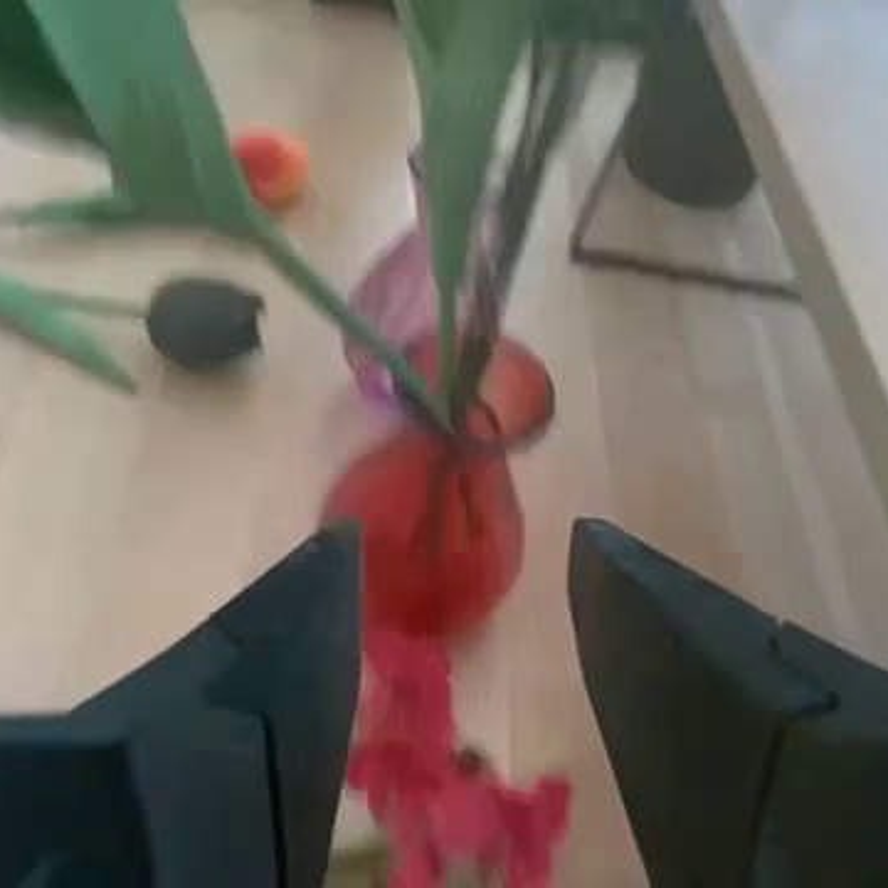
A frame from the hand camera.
### Need the left-right offset of the black tulip near (203,312) wrt the fingertips. (in inches)
Left 3.2 inches.

### Estimate how far from the lens the black tulip near (203,312) is. (in inches)
About 12.1 inches.

